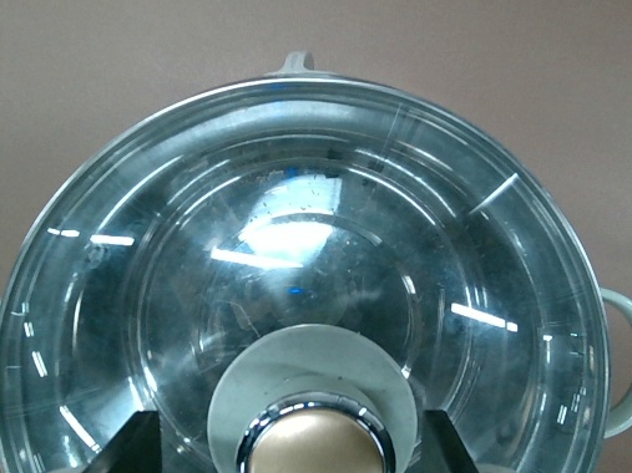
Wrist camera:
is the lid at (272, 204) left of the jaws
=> yes
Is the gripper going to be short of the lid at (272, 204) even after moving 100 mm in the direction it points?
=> no
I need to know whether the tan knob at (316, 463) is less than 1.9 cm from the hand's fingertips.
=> no
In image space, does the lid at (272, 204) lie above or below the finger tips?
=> above
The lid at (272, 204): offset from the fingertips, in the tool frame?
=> 13 mm left, 74 mm up, 66 mm forward
